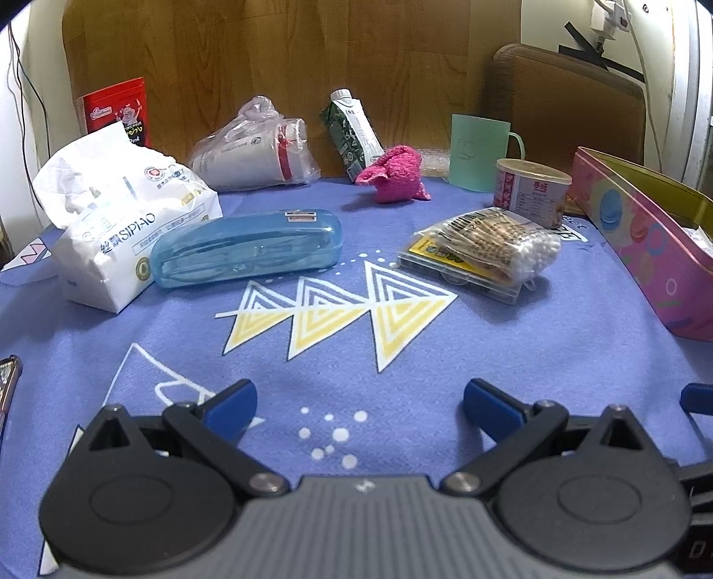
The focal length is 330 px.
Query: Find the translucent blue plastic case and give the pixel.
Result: [247, 247]
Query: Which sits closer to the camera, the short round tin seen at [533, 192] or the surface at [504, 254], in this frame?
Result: Pretty sure it's the surface at [504, 254].
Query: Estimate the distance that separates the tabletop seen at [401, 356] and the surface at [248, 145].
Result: My estimate is 34.3 cm.
